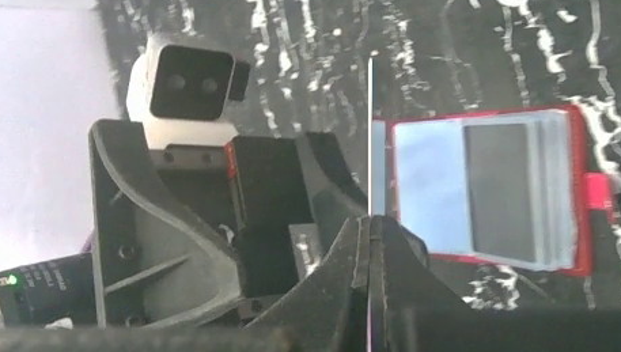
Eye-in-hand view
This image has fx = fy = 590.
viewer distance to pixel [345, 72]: 0.49 m
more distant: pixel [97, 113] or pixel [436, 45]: pixel [97, 113]
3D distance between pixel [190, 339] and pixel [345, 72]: 0.47 m
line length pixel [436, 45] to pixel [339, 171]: 0.15 m
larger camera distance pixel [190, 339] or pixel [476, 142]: pixel [476, 142]
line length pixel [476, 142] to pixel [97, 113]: 0.71 m
